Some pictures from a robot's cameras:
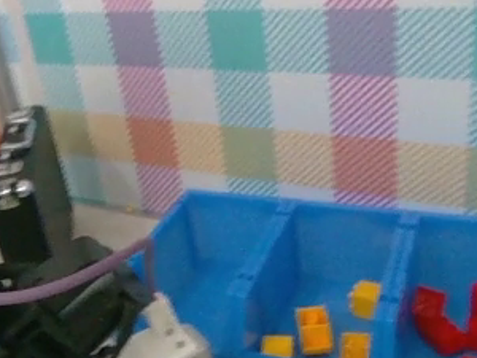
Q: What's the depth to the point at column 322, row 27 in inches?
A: Maybe 31.8 in.
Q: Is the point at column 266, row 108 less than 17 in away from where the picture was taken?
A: no
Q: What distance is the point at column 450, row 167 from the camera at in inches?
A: 32.3 in.
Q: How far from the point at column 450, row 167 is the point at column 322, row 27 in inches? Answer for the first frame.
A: roughly 9.6 in
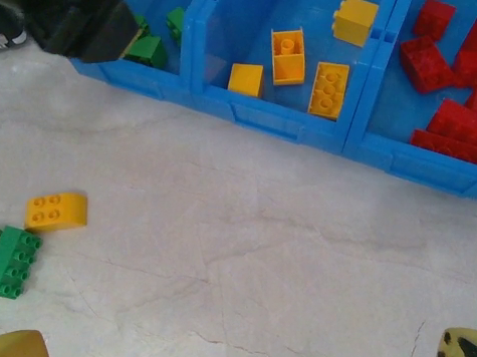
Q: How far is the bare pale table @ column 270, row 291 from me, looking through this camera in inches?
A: Depth: 13.8 in.
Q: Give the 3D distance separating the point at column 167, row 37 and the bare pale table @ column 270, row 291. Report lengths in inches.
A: It comes to 12.8 in.
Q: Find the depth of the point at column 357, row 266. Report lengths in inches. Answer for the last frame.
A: Its depth is about 13.8 in.
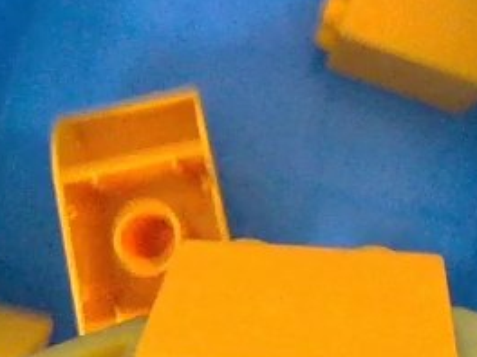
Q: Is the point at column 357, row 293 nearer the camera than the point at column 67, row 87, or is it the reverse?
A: The point at column 357, row 293, by the look of it.
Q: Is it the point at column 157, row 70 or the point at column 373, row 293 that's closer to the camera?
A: The point at column 373, row 293, I think.
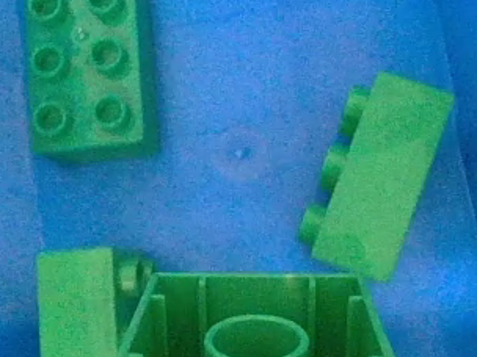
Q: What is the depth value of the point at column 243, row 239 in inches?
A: It's roughly 7.0 in from the lens.
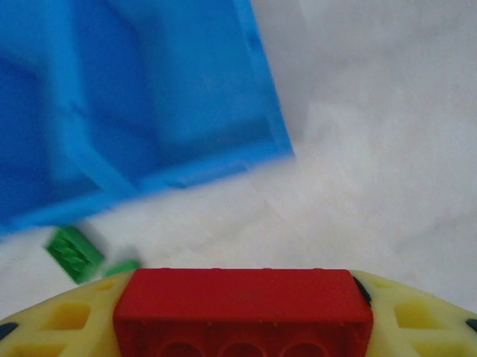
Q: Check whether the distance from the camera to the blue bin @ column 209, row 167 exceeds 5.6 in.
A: yes
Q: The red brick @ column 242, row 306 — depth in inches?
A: The camera is 2.6 in from the red brick @ column 242, row 306.
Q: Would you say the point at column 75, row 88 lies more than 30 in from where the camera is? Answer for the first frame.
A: yes
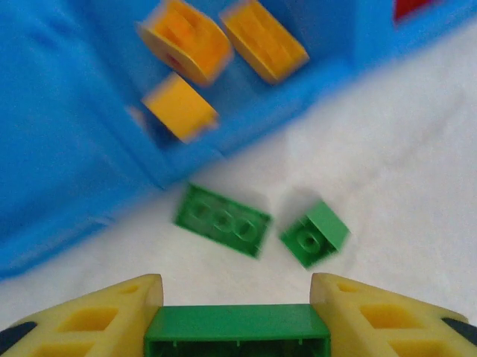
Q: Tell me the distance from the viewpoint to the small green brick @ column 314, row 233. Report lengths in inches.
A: Somewhere near 7.6 in.
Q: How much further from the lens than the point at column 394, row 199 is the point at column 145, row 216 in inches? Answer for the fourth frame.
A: Just about 1.6 in.
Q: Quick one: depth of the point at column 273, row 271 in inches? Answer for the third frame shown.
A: Roughly 3.1 in from the viewpoint.
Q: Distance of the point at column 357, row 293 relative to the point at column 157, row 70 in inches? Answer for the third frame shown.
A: Approximately 5.0 in.
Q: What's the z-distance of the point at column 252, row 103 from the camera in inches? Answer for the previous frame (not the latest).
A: The camera is 11.8 in from the point at column 252, row 103.
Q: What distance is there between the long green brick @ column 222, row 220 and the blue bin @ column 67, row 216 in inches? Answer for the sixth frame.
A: 3.7 in or so.
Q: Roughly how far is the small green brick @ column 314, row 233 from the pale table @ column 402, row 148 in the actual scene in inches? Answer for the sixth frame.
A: Around 4.1 in.
